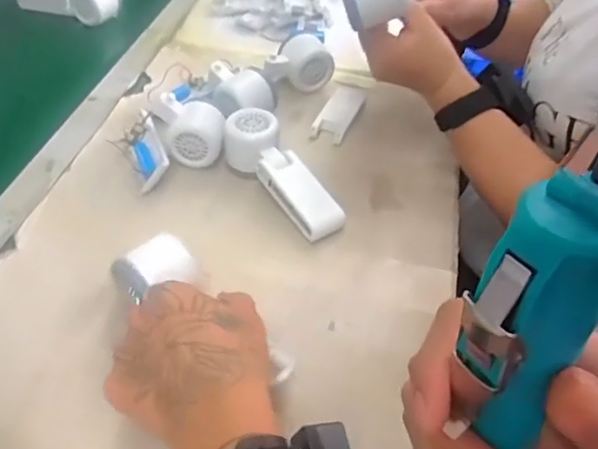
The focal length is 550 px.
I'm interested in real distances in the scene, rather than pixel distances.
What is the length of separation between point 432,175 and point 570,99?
14.3cm

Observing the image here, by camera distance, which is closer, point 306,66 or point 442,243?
point 442,243

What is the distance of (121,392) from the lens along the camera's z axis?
315 millimetres

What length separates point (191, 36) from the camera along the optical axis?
0.763 metres

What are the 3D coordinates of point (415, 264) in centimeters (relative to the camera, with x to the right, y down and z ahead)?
(10.5, 3.7, 51.6)

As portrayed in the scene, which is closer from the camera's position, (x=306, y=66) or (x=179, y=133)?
(x=179, y=133)

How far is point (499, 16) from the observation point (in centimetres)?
69.0

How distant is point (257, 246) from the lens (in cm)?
52.5

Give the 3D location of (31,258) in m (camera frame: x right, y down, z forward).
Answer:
(-0.236, 0.030, 0.469)

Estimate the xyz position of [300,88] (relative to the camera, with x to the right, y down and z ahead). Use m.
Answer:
(-0.001, -0.165, 0.687)

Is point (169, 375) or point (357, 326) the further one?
point (357, 326)

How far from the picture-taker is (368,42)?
1.840ft

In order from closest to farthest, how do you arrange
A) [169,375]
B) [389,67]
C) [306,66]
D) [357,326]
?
[169,375] < [357,326] < [389,67] < [306,66]

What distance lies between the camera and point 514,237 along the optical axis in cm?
16.5

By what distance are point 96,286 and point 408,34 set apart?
14.67 inches

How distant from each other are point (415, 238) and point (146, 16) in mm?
892

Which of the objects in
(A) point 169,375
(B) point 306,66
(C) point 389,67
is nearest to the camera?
(A) point 169,375

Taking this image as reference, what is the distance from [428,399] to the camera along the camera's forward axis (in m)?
0.210

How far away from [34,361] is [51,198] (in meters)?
0.180

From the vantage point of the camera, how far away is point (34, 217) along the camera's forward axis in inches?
19.88

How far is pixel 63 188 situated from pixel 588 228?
1.621 ft

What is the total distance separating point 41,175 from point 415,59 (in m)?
0.394

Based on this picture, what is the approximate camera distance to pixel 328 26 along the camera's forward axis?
0.811m
